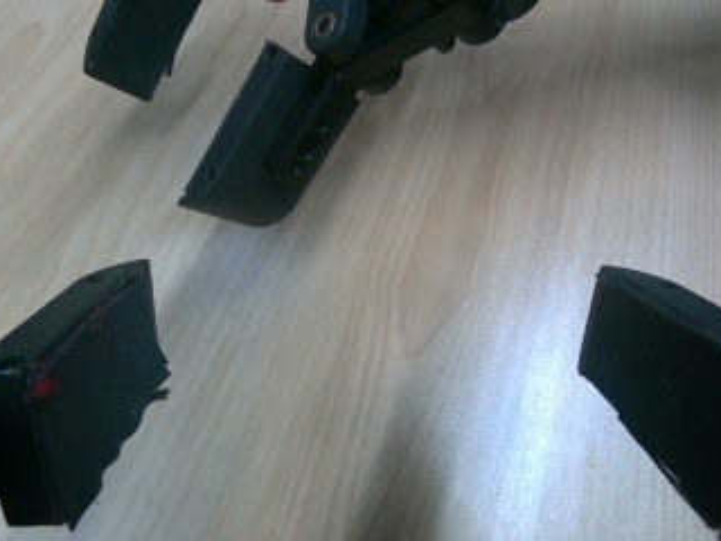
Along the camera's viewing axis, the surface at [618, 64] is 0.236 m out.
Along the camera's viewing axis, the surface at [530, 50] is 0.238 m out.
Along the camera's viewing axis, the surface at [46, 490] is 0.059 m out.
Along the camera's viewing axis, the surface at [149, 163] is 0.193 m out.
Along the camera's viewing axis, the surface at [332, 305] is 0.168 m out.
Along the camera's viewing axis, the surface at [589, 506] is 0.143 m out.
